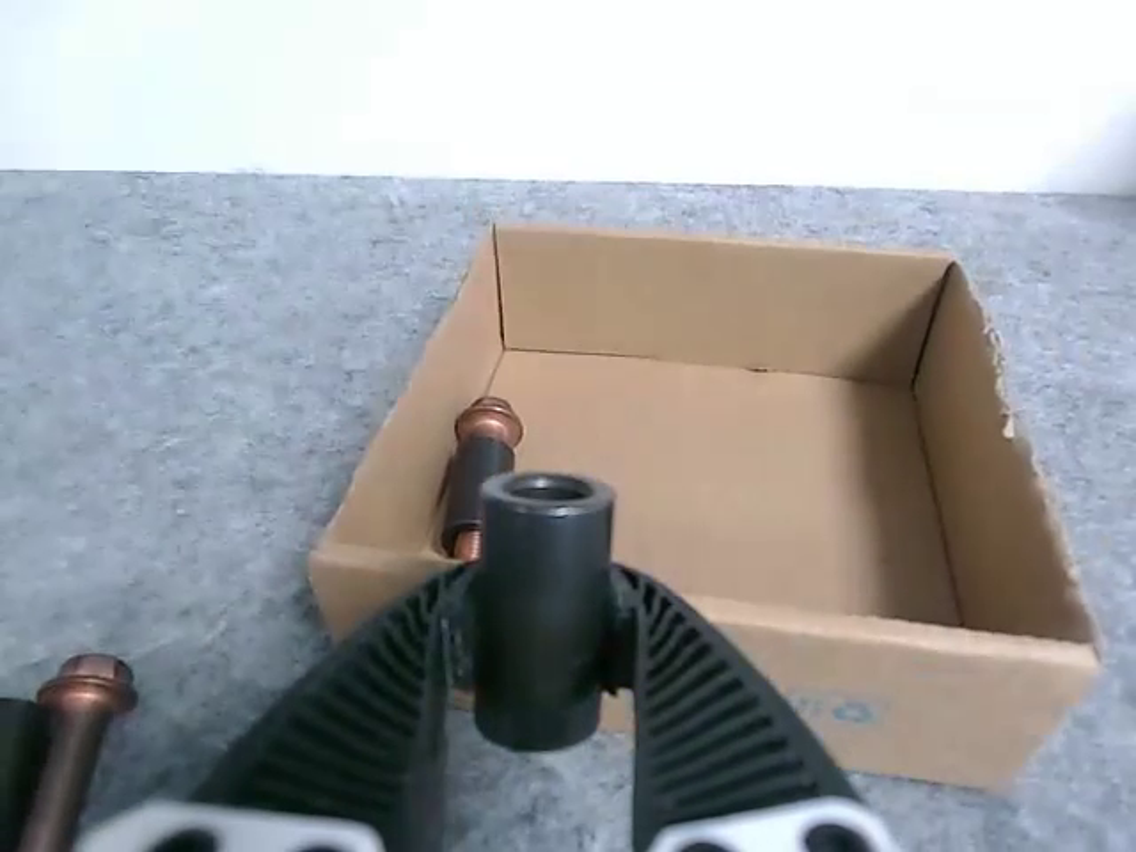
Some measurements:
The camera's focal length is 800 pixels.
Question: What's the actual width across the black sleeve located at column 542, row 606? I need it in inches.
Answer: ~0.8in

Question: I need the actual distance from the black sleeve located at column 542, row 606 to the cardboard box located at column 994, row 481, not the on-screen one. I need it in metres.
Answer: ~0.139m

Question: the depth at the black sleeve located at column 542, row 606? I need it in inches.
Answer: ~4.4in

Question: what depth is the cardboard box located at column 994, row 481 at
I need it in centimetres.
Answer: ~20.0cm

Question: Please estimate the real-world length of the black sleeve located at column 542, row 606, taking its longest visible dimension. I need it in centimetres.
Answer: ~4.0cm

